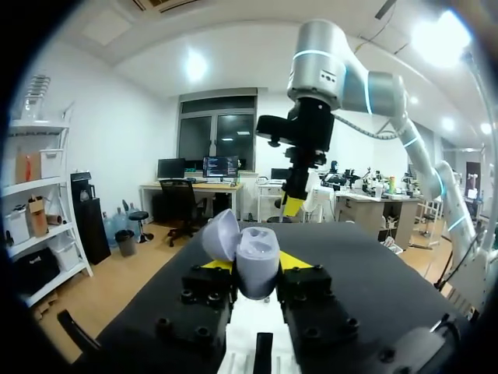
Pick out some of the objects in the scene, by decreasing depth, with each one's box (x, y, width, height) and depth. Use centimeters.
- computer monitor: [271, 168, 19, 12], 266.4 cm
- computer monitor: [157, 158, 28, 20], 255.6 cm
- computer monitor: [203, 156, 35, 22], 254.7 cm
- wooden desk: [139, 182, 105, 41], 217.4 cm
- black office chair: [160, 179, 47, 68], 183.4 cm
- black stool: [128, 211, 26, 32], 176.0 cm
- gray trash bin: [115, 230, 21, 26], 136.4 cm

